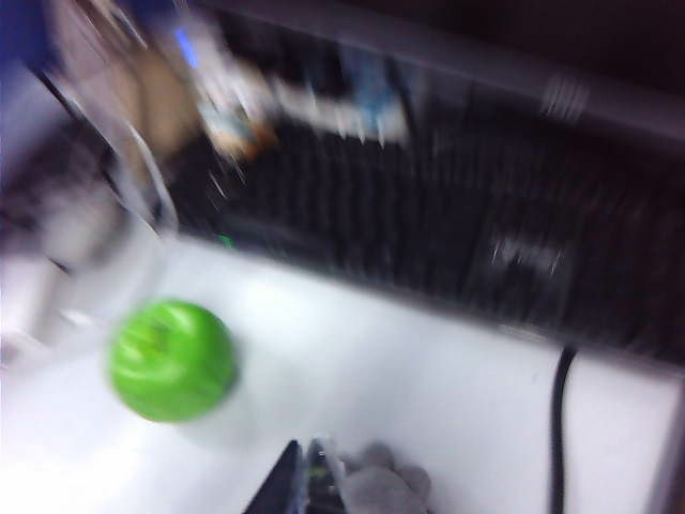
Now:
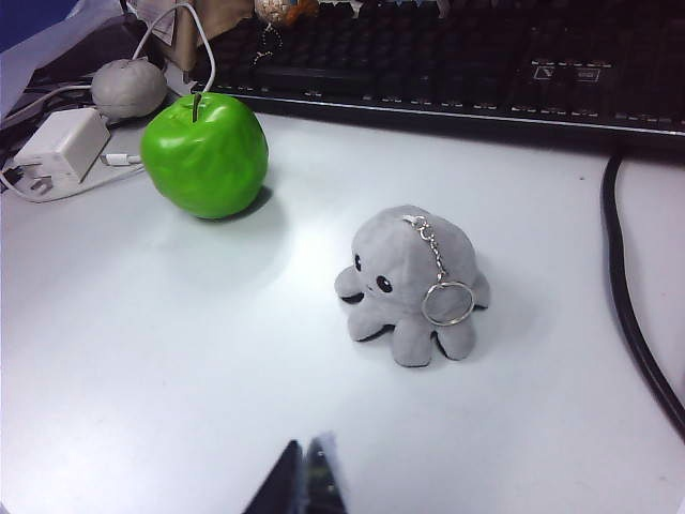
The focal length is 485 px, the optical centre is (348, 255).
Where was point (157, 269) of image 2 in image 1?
[133, 479]
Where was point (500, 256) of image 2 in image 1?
[459, 479]
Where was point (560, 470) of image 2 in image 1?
out of view
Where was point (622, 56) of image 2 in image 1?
[577, 252]
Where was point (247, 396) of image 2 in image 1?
out of view
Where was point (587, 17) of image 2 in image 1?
[546, 193]
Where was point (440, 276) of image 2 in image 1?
out of view
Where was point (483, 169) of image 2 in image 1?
[444, 355]
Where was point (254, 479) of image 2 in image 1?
out of view
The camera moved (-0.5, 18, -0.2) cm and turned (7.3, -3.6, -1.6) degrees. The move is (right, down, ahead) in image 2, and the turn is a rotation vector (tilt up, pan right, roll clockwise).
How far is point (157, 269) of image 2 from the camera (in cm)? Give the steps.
In image 1: (133, 479)
Lens distortion: small
Corrected for the turn = (133, 479) rotated by (-7.3, 3.6, 1.6) degrees = (148, 546)
Shift in y = 546 − 269 = 277 px
Pixels from centre = 546 − 255 = 291 px
Depth = (focal length × move down − pixels from centre × move ahead) ÷ shift = (485 × 18 − 291 × (-0.2)) ÷ 277 = (8730 − (-58.2)) ÷ 277 = 8788.2 ÷ 277 = 31.7 cm
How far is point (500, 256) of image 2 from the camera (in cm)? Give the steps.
In image 1: (459, 479)
Lens distortion: small
Corrected for the turn = (459, 479) rotated by (-7.3, 3.6, 1.6) degrees = (493, 568)
Shift in y = 568 − 256 = 312 px
Pixels from centre = 568 − 255 = 313 px
Depth = (focal length × move down − pixels from centre × move ahead) ÷ shift = (485 × 18 − 313 × (-0.2)) ÷ 312 = (8730 − (-62.6)) ÷ 312 = 8792.6 ÷ 312 = 28.2 cm
